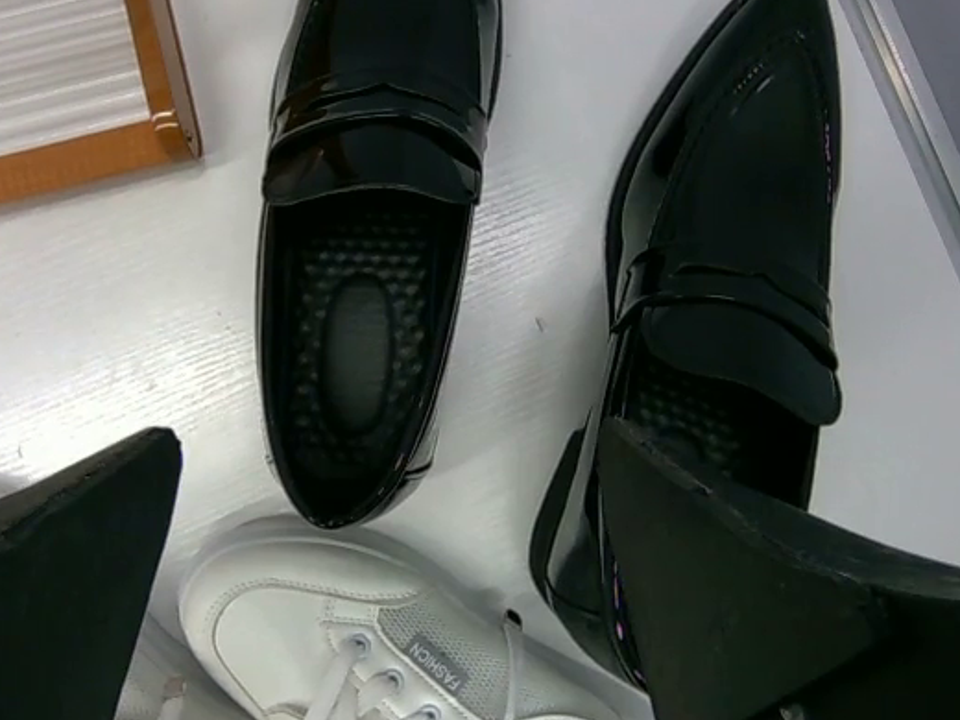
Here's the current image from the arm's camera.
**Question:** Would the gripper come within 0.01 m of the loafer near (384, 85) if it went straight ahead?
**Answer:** no

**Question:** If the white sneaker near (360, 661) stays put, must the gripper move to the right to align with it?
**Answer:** no

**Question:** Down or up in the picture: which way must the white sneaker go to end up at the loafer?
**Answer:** up

